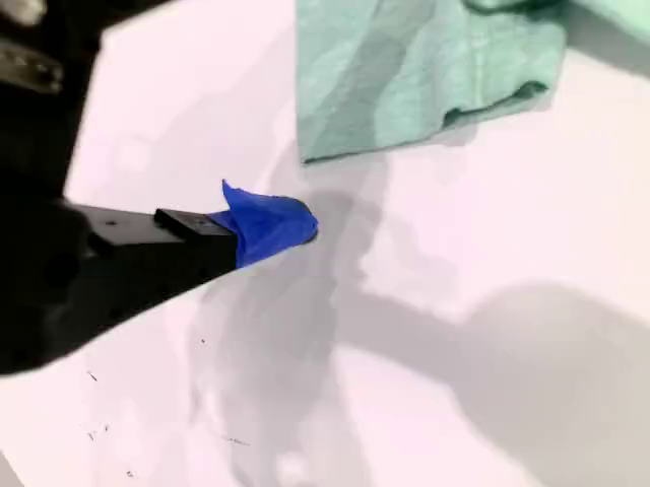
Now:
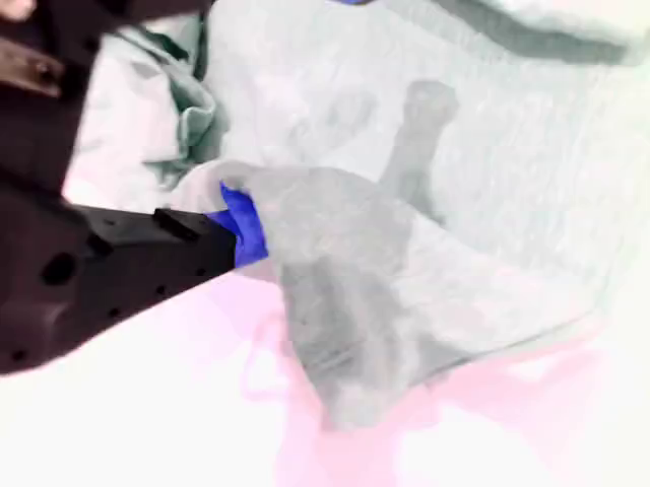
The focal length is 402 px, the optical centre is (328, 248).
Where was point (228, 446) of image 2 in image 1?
out of view
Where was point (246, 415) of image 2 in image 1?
out of view
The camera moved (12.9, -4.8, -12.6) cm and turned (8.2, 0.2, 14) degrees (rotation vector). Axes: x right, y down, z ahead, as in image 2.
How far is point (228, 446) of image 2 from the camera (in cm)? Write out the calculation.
Same point in image 1: out of view, so can't triangulate
Estimated depth ~ 17.3 cm
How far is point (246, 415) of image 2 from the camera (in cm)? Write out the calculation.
Same point in image 1: out of view, so can't triangulate
Estimated depth ~ 16.4 cm
